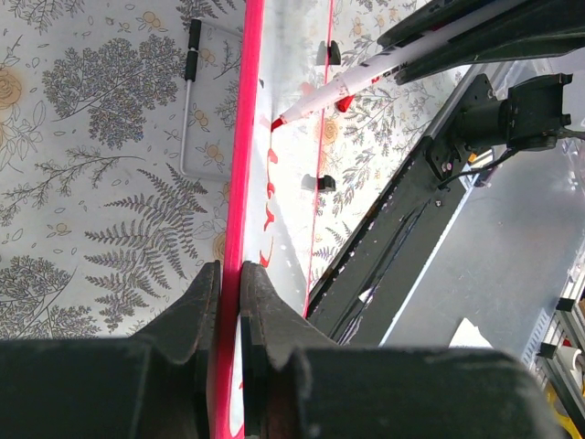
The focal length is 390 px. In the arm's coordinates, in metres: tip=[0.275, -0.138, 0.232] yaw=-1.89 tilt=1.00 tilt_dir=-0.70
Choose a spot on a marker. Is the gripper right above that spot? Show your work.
Marker: at (391, 59)
Spot straight below the gripper: (112, 250)
Error right in the picture ≈ 0.055 m
Error up in the picture ≈ 0.083 m
Picture right, in the arm's axes = (cos(yaw), sin(yaw)) = (cos(-1.89), sin(-1.89)) = (-0.314, -0.949)
Picture up, in the arm's axes = (-sin(yaw), cos(yaw)) = (0.949, -0.314)
Move = error right × picture right + error up × picture up = 0.055 × (-0.314, -0.949) + 0.083 × (0.949, -0.314) = (0.061, -0.078) m
Goal = tip + move = (0.275, -0.138) + (0.061, -0.078) = (0.336, -0.216) m
Length of the move = √(0.061² + (-0.078)²) = 0.099 m
Lined up (within 0.02 m)? 0.099 ≥ 0.02, so no
